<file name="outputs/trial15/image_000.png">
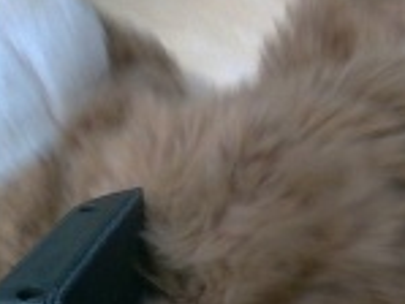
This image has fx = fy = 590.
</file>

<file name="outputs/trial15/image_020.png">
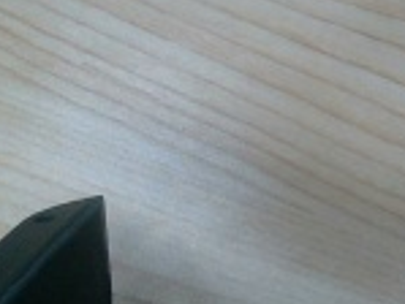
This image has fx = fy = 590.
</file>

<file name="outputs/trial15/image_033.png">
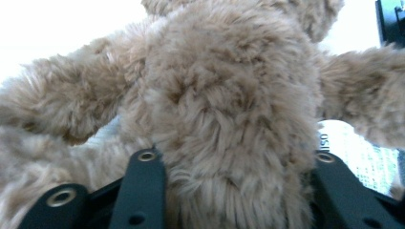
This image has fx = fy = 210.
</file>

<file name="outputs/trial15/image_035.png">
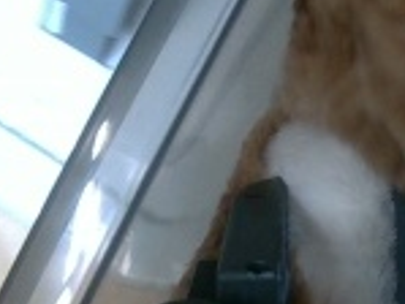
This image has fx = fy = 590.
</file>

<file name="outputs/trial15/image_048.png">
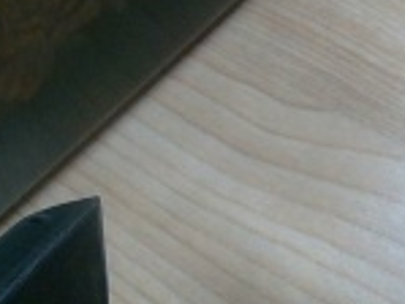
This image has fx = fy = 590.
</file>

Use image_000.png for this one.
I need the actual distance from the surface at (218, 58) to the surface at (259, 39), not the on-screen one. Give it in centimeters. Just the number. 1.7
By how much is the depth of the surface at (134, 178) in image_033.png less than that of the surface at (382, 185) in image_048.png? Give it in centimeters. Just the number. 7.1
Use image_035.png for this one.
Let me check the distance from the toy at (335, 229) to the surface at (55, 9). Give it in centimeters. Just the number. 16.3
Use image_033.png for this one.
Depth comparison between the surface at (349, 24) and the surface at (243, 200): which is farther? surface at (349, 24)
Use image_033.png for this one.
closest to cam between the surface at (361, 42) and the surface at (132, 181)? surface at (132, 181)
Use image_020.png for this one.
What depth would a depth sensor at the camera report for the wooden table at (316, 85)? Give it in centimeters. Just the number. 12.9
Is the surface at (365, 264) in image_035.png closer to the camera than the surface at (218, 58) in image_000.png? yes
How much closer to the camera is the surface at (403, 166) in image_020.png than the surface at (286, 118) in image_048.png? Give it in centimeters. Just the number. 4.7
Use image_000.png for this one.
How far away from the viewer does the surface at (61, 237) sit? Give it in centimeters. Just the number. 9.1
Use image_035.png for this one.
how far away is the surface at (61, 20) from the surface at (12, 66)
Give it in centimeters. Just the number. 2.5
